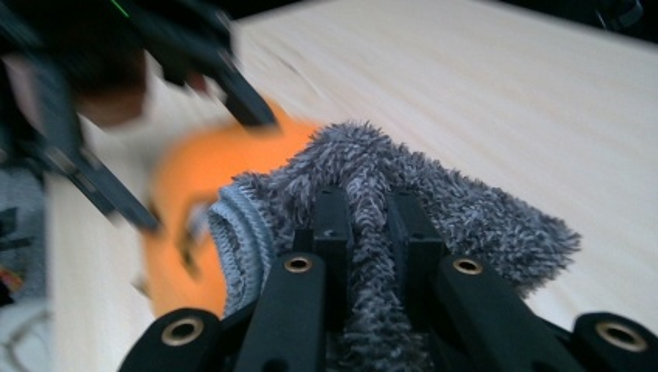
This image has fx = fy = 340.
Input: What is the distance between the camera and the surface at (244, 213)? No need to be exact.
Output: 10cm
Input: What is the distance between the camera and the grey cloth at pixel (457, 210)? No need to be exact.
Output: 10cm
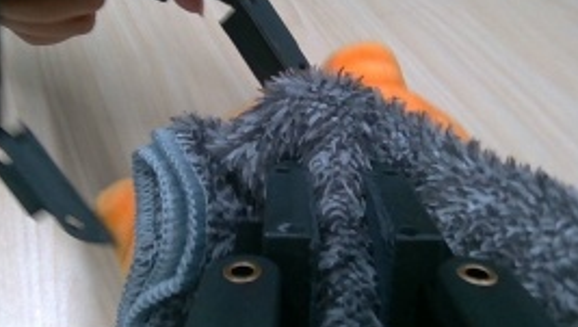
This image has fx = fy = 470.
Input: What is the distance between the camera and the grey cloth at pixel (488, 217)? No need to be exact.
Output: 10cm
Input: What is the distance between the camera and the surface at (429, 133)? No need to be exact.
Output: 12cm
